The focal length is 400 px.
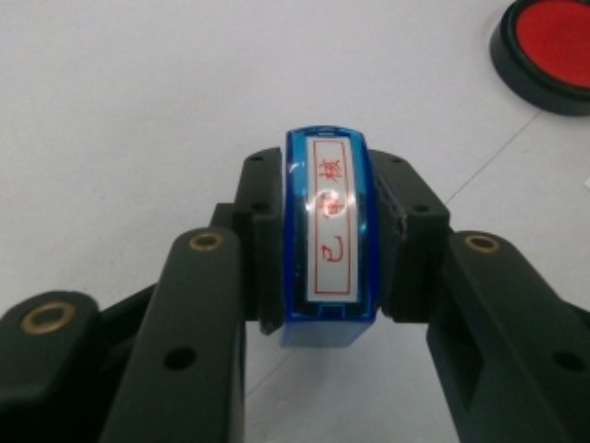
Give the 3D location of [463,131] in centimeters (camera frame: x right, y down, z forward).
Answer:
(7.6, -4.0, 18.1)

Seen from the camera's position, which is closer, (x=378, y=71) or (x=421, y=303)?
(x=421, y=303)

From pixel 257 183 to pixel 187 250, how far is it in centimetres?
2.6

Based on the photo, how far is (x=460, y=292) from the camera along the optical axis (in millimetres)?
73

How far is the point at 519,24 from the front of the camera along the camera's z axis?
19.1 centimetres

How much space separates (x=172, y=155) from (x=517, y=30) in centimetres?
17.1

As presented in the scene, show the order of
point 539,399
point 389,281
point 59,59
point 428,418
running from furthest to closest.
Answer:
point 59,59 > point 428,418 > point 389,281 > point 539,399

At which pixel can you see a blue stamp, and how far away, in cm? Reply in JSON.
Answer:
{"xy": [329, 242], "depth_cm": 8.6}

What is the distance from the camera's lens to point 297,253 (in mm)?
87

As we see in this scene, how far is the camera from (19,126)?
0.556 ft

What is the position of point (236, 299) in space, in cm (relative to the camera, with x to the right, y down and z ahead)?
(-0.9, 1.3, 6.4)

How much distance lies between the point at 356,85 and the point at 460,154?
0.186 ft

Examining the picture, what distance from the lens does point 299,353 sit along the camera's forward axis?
142 mm

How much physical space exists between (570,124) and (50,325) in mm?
216

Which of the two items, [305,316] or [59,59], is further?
[59,59]

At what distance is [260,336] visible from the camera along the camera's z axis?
14.3cm

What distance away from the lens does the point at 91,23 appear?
7.61 inches

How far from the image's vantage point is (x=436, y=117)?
183mm
